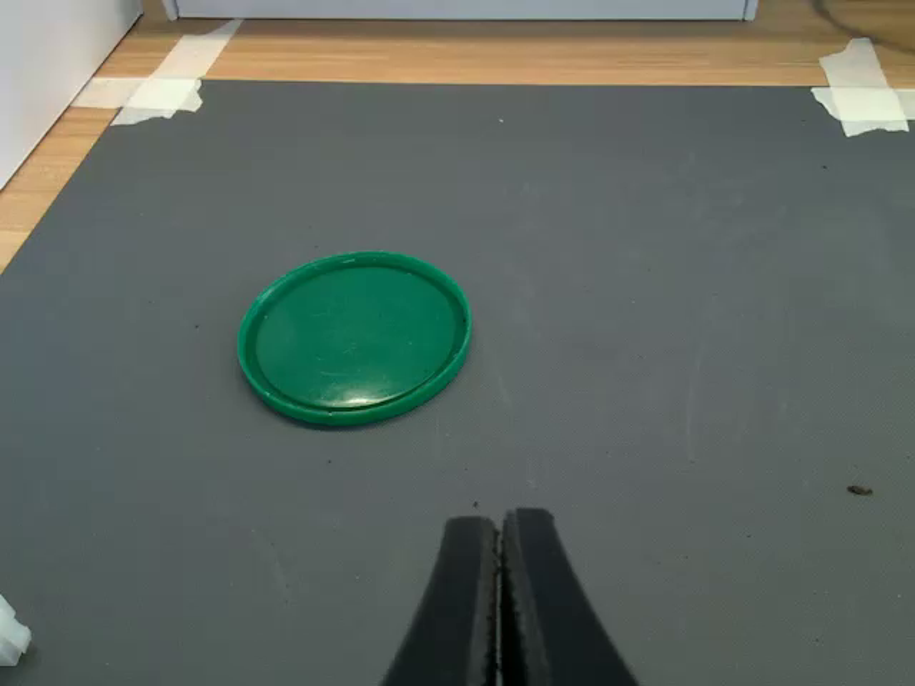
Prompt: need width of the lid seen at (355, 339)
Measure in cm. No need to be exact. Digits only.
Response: 9

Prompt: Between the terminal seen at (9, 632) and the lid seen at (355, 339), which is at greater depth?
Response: lid

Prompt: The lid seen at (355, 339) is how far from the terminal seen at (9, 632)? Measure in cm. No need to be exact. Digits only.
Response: 15

